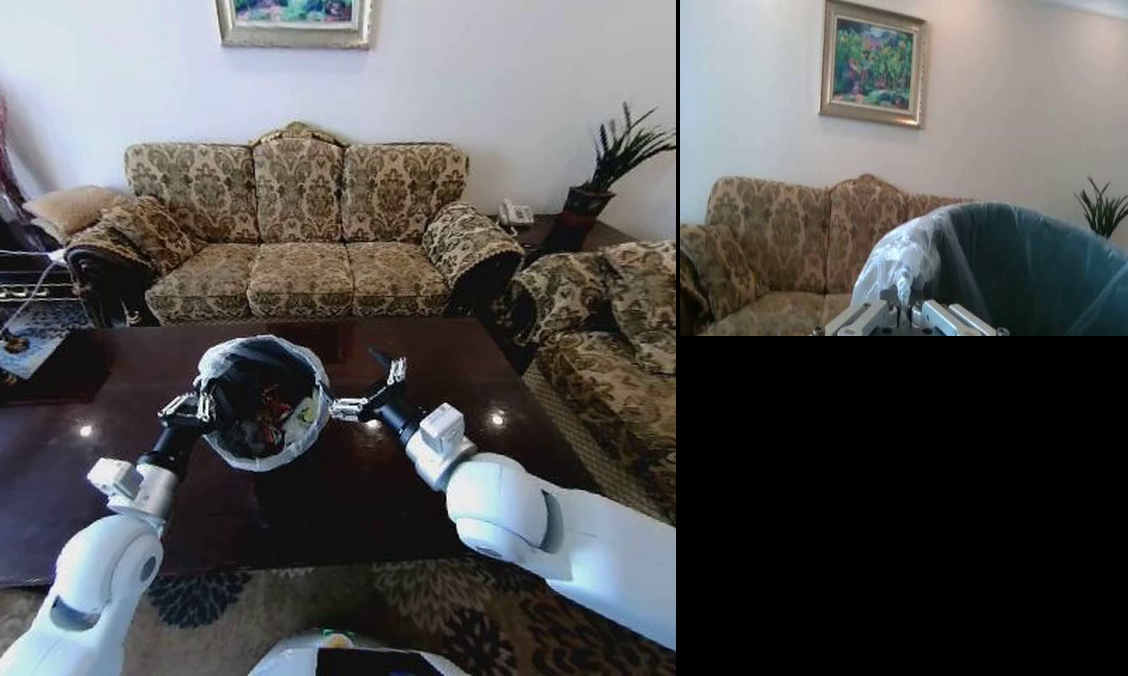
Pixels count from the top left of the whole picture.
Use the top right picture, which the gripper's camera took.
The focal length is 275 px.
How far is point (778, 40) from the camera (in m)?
2.050
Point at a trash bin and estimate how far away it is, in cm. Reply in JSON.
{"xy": [1035, 288], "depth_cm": 26.3}
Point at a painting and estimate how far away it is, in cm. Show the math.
Pixel: (870, 64)
Edge pixels: (822, 61), (925, 66)
Size in pixels = sqrt((925 - 822)**2 + (66 - 61)**2) = 103 px
Actual size ~ 81.4 cm
Distance = focal length * actual size / size in pixels = 275 * 81.4 / 103 = 217.3 cm
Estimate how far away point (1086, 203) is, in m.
2.352
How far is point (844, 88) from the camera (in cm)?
213.2
